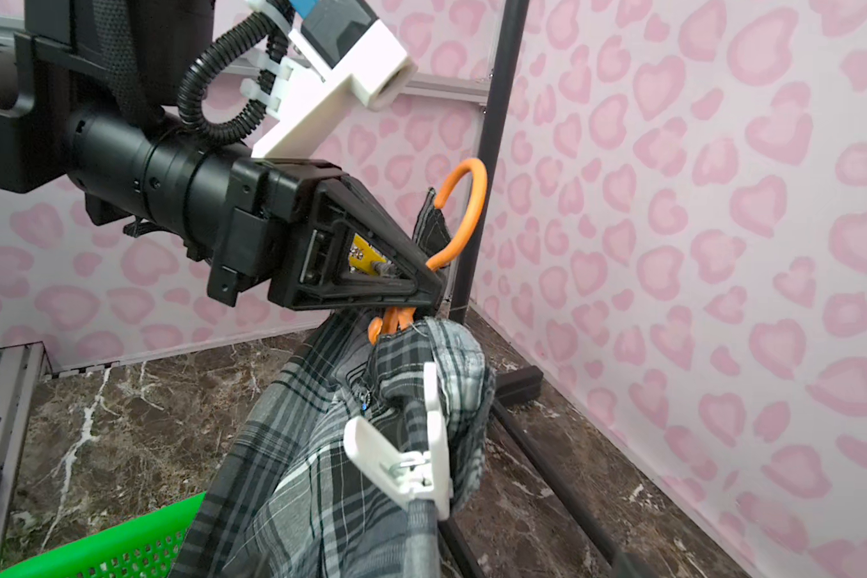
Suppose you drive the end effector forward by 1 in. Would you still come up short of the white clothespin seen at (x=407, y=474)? yes
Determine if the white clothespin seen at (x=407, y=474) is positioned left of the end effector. yes
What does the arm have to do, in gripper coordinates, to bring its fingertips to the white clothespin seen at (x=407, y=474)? 0.5 in to the left, then 1.3 in down, then 1.8 in forward
